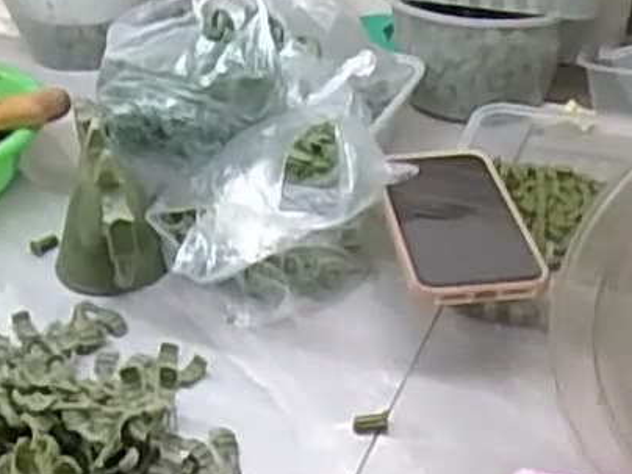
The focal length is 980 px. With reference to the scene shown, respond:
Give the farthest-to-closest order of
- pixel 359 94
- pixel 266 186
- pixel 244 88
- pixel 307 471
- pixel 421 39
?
pixel 421 39
pixel 359 94
pixel 244 88
pixel 266 186
pixel 307 471

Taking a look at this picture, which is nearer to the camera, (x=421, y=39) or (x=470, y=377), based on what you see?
(x=470, y=377)

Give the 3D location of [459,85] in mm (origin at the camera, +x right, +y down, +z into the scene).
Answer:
(117, -124, 812)

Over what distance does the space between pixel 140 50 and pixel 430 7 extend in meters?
0.280

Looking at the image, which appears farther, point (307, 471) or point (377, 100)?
point (377, 100)

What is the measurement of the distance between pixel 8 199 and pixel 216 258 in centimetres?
26.0

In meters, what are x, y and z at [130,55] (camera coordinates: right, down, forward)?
(-0.130, -0.127, 0.681)

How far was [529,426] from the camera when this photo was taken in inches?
21.45

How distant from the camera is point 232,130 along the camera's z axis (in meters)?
0.663

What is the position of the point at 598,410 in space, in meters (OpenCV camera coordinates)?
(0.130, 0.080, 0.460)

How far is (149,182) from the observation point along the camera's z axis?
66.6cm

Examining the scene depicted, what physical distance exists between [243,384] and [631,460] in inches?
8.79

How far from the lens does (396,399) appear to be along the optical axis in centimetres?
56.7

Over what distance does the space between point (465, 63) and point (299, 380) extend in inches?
13.42

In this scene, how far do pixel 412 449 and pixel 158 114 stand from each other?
0.277 m

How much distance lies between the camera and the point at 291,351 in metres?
0.605

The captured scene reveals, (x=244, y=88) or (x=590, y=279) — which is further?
(x=244, y=88)

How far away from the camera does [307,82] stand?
69.5 centimetres

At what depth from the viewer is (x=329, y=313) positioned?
2.074ft

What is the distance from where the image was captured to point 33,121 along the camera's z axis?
72.0cm

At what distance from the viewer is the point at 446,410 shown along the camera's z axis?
1.829ft

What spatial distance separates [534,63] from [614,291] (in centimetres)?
39.0

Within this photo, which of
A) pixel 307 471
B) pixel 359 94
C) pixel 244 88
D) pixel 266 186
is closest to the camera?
pixel 307 471
